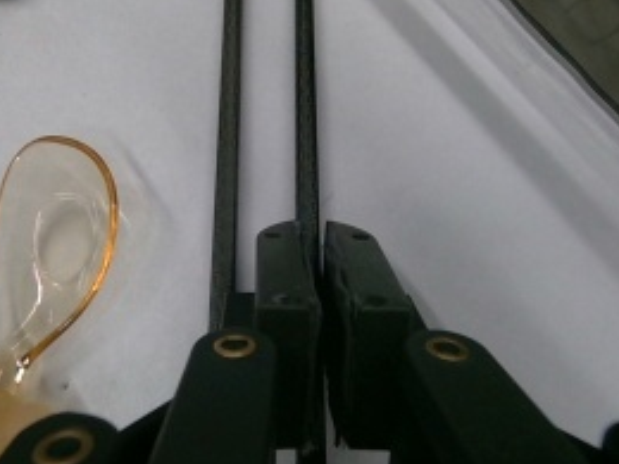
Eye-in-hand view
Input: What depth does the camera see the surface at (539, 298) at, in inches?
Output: 4.7 in.
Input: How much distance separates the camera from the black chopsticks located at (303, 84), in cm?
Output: That's 12.8 cm.
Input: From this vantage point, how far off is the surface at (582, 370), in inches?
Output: 4.6 in or so.
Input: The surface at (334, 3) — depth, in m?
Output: Roughly 0.138 m from the viewpoint.
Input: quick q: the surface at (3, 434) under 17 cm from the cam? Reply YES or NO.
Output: YES
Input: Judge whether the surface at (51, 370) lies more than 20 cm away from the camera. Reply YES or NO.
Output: NO
